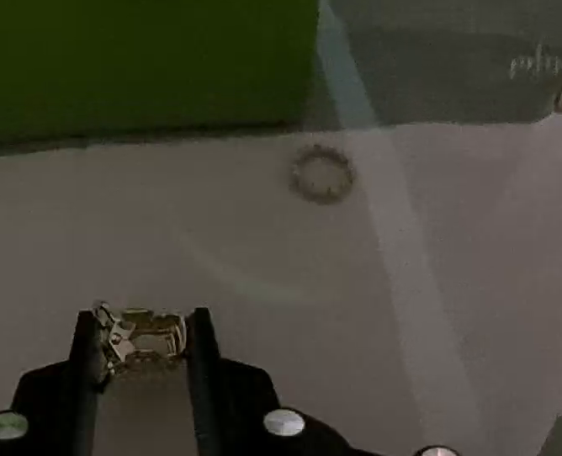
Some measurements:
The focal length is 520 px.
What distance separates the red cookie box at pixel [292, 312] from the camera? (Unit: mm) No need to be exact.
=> Not in the image.
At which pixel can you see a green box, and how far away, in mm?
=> [20, 53], 138 mm
